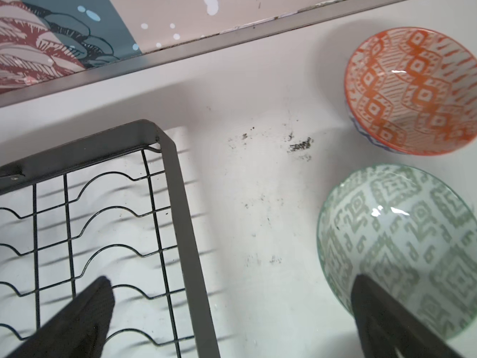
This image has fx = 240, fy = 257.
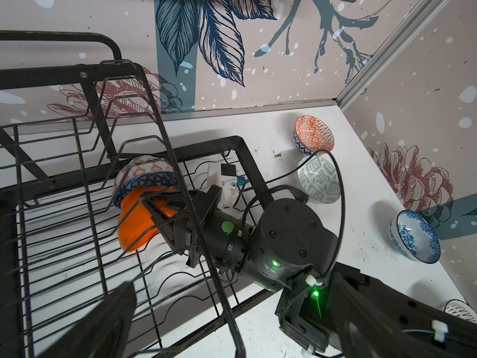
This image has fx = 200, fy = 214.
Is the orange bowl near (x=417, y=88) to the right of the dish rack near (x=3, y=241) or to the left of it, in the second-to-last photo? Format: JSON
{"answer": "right"}
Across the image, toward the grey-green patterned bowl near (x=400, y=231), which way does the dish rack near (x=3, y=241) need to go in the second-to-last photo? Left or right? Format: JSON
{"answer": "right"}
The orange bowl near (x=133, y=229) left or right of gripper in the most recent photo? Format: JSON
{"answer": "left"}
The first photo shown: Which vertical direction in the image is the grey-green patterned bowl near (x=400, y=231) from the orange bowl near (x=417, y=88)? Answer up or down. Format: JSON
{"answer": "down"}
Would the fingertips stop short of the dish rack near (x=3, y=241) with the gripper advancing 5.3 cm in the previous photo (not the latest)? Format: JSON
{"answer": true}
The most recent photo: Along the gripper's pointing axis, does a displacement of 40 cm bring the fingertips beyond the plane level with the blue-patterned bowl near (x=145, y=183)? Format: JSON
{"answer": true}
